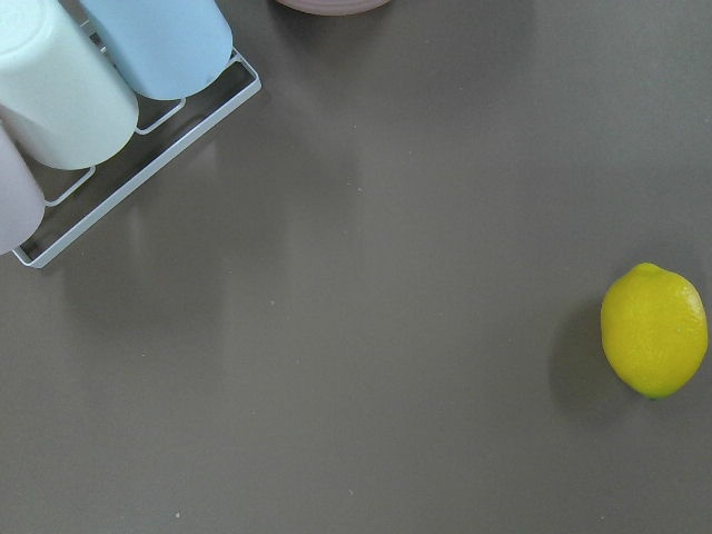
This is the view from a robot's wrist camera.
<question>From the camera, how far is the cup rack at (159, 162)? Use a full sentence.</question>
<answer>The cup rack at (159, 162) appears at a camera distance of 40.0 cm.</answer>
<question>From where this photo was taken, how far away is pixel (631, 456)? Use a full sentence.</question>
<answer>Pixel (631, 456) appears at a camera distance of 37.9 cm.</answer>
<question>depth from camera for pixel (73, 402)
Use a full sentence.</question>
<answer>Pixel (73, 402) sits 38.0 cm from the camera.</answer>
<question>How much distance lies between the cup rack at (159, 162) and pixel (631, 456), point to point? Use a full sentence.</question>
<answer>Taking depth into account, the cup rack at (159, 162) and pixel (631, 456) are 41.8 cm apart.</answer>
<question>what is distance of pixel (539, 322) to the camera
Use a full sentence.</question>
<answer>The photo places pixel (539, 322) at a depth of 39.3 cm.</answer>
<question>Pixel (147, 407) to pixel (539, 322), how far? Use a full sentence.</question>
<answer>The real-world distance between pixel (147, 407) and pixel (539, 322) is approximately 29.9 cm.</answer>
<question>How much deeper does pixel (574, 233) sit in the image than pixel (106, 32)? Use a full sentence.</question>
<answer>The depth gap between pixel (106, 32) and the farther pixel (574, 233) is 11.7 cm.</answer>
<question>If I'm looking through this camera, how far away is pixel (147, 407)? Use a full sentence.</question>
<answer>Measured from the camera, pixel (147, 407) is 38.0 cm away.</answer>
